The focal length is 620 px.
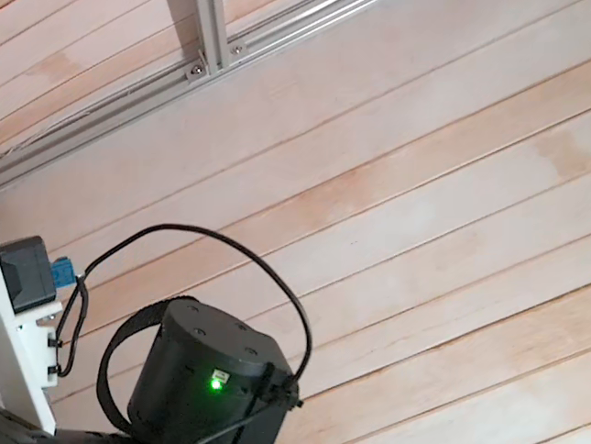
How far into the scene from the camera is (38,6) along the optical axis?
0.630 meters

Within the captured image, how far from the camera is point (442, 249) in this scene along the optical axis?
2.963 ft

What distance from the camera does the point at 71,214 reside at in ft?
2.828

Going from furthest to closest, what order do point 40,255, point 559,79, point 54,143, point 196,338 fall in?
point 559,79 > point 54,143 > point 196,338 > point 40,255

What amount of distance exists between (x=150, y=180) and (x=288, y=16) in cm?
28.2

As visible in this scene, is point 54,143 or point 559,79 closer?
point 54,143

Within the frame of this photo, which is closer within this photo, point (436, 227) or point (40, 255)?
point (40, 255)

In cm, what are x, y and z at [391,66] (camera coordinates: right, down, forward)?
(11.4, -19.6, 93.8)

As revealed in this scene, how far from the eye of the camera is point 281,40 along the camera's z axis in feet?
2.997

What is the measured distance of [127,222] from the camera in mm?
869

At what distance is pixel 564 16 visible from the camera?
3.166ft

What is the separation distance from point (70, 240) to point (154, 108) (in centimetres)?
22.1

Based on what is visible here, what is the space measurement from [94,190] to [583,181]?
63.6 centimetres

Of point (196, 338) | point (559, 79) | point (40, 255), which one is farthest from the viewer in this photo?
point (559, 79)

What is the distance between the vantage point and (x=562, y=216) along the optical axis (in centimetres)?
92.2

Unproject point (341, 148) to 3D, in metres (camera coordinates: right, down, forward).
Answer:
(0.048, -0.092, 0.914)

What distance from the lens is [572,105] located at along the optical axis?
3.109ft

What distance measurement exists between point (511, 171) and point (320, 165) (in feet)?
0.777

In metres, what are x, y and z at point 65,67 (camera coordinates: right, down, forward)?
(-0.294, -0.186, 0.750)

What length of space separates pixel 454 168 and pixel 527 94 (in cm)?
12.7

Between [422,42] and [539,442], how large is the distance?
501mm

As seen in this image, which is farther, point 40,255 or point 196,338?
point 196,338

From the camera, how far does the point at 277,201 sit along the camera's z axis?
0.895 metres
